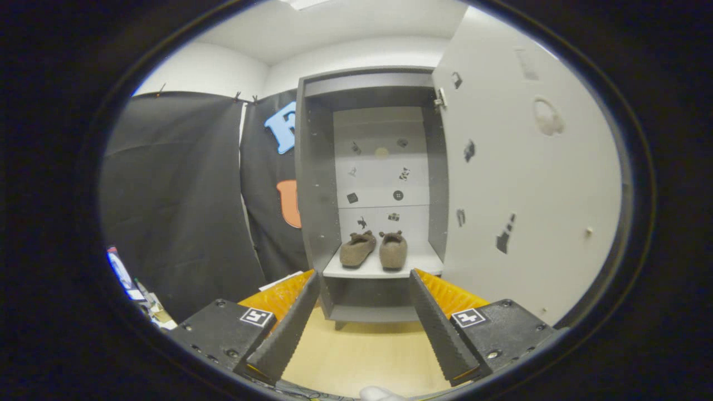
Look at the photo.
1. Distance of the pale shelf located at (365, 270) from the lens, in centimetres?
Its depth is about 47.0 cm.
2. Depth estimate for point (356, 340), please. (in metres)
Point (356, 340) sits about 0.484 m away.
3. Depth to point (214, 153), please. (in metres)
0.769 m.
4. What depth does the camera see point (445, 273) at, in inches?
Somewhere near 15.3 in.
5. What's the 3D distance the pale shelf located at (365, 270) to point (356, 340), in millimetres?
They're about 347 mm apart.
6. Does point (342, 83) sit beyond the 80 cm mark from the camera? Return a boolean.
false
